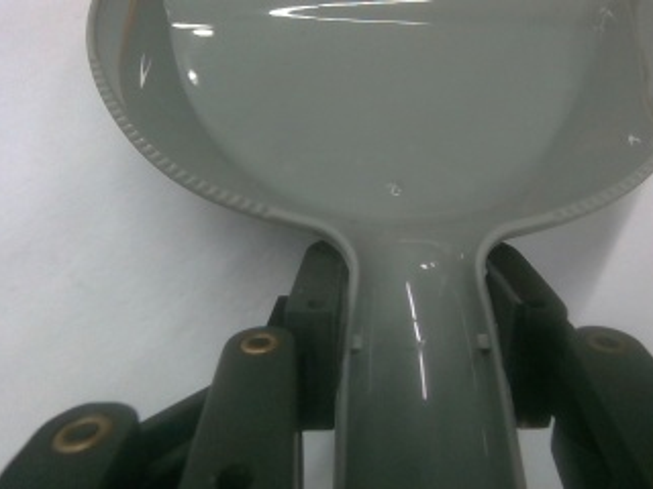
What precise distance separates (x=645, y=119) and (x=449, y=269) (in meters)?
0.09

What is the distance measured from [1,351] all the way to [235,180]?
84 mm

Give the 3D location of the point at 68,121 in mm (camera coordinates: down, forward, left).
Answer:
(-44, 167, 92)

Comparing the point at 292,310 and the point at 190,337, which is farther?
the point at 190,337

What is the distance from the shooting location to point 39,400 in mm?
131

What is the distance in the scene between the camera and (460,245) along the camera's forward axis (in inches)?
3.88

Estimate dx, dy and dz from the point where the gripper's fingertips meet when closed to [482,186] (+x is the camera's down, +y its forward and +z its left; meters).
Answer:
(-0.027, 0.034, -0.033)

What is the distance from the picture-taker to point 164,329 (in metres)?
0.14

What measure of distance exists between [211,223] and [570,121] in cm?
13.4

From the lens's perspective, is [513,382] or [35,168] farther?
[35,168]

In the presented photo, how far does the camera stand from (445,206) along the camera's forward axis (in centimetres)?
14.1

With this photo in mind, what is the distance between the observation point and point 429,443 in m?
0.07

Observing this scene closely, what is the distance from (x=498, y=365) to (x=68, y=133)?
163 mm

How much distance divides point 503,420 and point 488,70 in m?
0.14

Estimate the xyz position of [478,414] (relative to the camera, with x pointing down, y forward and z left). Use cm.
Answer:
(3.0, 7.5, -2.6)

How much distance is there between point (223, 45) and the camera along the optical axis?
0.580ft

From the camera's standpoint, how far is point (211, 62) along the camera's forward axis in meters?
0.17

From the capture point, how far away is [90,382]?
0.434 feet

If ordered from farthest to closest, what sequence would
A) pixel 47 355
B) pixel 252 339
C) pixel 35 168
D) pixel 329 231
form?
1. pixel 35 168
2. pixel 47 355
3. pixel 329 231
4. pixel 252 339

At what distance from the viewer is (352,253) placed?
92mm

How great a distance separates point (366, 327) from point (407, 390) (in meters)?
0.01

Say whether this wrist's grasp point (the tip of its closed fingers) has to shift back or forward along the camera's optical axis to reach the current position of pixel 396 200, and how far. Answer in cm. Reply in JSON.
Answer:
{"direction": "forward", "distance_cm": 3.4}

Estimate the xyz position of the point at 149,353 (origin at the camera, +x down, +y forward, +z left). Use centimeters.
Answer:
(3.2, 13.5, 5.1)

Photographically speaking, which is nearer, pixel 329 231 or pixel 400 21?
pixel 329 231

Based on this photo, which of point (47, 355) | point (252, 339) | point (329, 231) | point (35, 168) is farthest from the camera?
point (35, 168)

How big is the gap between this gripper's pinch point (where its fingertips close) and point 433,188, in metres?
0.05

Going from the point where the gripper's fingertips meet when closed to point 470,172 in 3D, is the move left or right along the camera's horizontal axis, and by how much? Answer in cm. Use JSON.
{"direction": "right", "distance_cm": 3.1}
